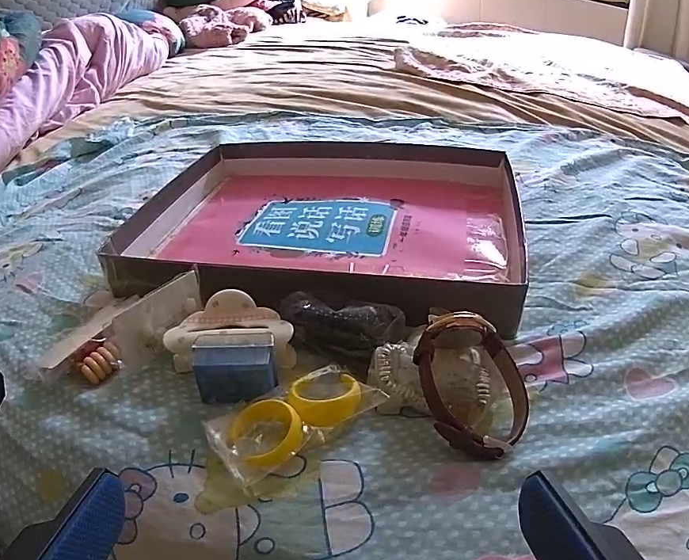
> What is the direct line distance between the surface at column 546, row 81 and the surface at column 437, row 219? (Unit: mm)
I'd say 649 millimetres.
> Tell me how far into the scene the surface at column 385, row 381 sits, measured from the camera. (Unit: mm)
About 251 millimetres from the camera.
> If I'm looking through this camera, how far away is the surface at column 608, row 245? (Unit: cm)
Its depth is about 36.9 centimetres.
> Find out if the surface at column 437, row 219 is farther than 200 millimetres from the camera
yes
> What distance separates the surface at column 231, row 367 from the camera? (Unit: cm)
Estimated at 24.4 centimetres.
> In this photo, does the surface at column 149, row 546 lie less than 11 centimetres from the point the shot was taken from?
no
